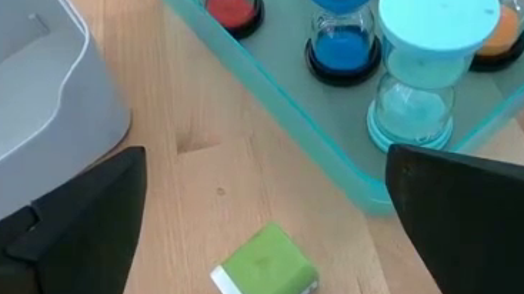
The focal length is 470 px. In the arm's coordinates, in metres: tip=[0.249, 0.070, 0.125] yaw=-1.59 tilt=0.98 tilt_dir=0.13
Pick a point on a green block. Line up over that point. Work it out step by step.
Green block: pixel (267, 276)
Where the gripper would land: (311, 276)
Offset right in the picture ≈ -0.019 m
Offset up in the picture ≈ 0.000 m
Picture right, in the arm's axes = (cos(yaw), sin(yaw)) = (cos(-1.59), sin(-1.59)) = (-0.019, -1.000)
Picture up, in the arm's axes = (-sin(yaw), cos(yaw)) = (1.000, -0.019)
Move = offset right × picture right + offset up × picture up = -0.019 × (-0.019, -1.000) + 0.000 × (1.000, -0.019) = (0.000, 0.019) m
Target = tip + move = (0.249, 0.070) + (0.000, 0.019) = (0.249, 0.089) m
Distance to move = √(0.000² + 0.019²) = 0.019 m
Already lined up (within 0.02 m)? 0.019 < 0.02, so yes
